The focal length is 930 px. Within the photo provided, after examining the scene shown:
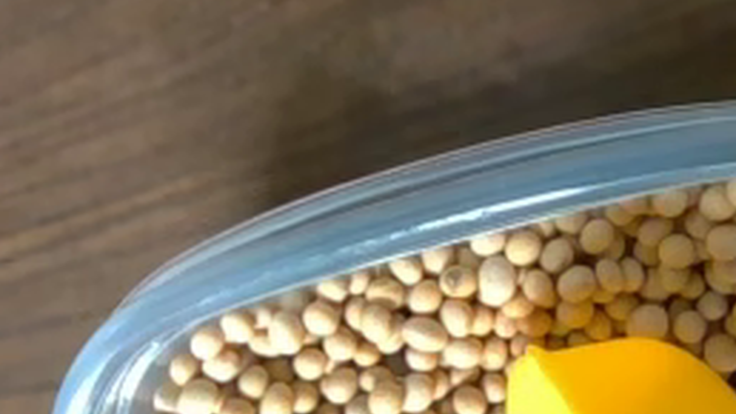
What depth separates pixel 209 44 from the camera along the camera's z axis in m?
0.23

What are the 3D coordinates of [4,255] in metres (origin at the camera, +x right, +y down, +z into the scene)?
(-0.090, 0.012, 0.252)

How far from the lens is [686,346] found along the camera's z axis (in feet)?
0.54

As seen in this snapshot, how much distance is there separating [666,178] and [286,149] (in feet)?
0.36

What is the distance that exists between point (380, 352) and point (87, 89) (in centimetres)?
10.7

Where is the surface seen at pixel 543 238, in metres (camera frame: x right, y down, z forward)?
(0.032, 0.006, 0.168)

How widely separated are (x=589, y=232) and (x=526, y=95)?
5.1 centimetres

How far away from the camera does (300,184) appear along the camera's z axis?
224 millimetres

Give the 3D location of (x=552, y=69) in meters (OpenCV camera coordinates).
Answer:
(0.041, -0.030, 0.203)

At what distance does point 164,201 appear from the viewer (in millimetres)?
236

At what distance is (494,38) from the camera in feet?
0.67

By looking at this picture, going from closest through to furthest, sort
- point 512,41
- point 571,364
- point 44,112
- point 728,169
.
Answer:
1. point 728,169
2. point 571,364
3. point 512,41
4. point 44,112

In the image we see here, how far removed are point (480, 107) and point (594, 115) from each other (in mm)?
26

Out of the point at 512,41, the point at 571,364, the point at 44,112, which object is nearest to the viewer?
the point at 571,364

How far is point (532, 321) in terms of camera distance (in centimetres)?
17.0

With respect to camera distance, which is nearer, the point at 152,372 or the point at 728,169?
the point at 728,169

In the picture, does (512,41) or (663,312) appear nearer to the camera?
(663,312)

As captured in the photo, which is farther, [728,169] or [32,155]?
[32,155]

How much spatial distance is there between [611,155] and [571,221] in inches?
1.22

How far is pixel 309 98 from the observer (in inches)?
8.68

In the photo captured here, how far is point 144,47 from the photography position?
230mm

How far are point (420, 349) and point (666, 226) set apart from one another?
51 millimetres

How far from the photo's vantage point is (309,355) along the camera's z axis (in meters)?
0.17
